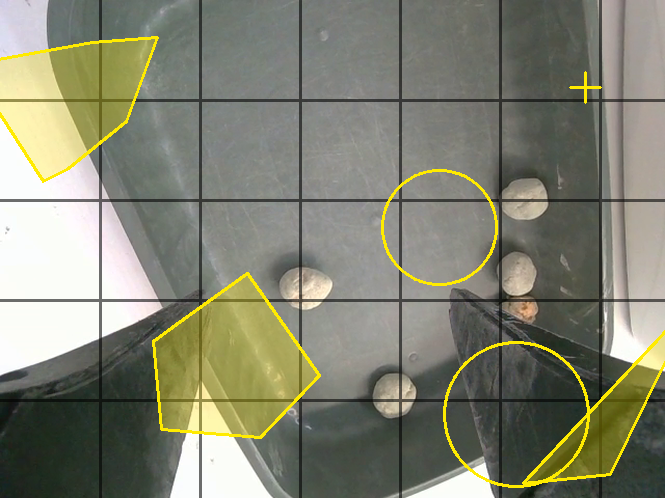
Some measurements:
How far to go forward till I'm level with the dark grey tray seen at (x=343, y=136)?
about 136 mm

